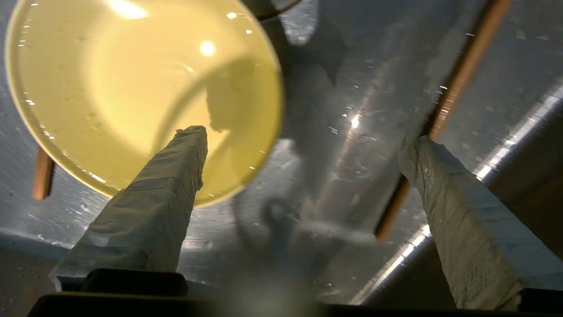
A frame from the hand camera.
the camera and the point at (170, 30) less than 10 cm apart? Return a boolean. False
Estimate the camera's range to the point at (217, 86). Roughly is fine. 17 cm
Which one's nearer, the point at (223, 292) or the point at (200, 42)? The point at (200, 42)
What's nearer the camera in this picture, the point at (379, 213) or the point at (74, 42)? The point at (74, 42)
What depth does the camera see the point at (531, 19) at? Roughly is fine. 17 cm
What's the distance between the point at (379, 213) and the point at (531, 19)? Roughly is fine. 16 cm
